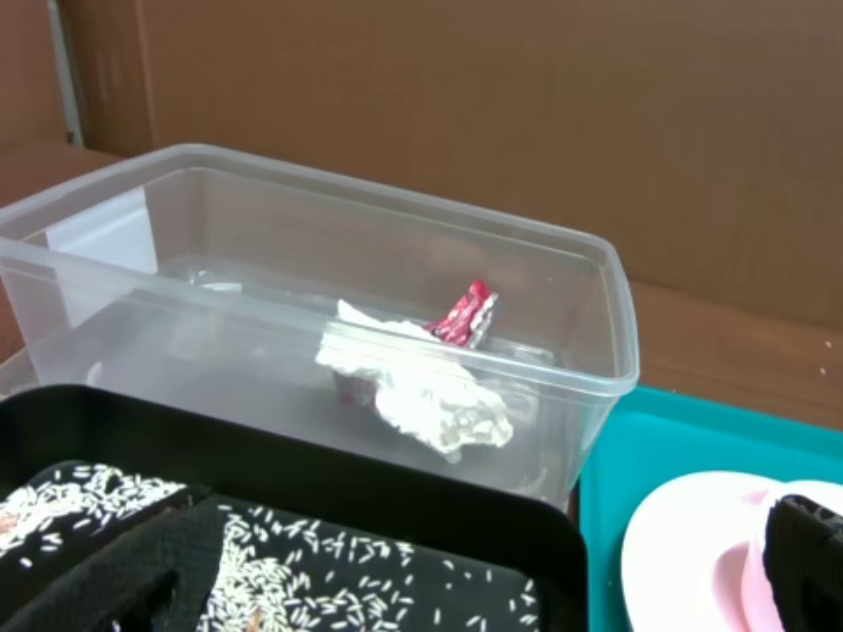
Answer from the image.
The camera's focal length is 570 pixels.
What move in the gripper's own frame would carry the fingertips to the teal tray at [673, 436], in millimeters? You'd move 123 mm to the right, 177 mm down and 250 mm forward.
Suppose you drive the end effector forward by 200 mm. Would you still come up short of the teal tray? Yes.
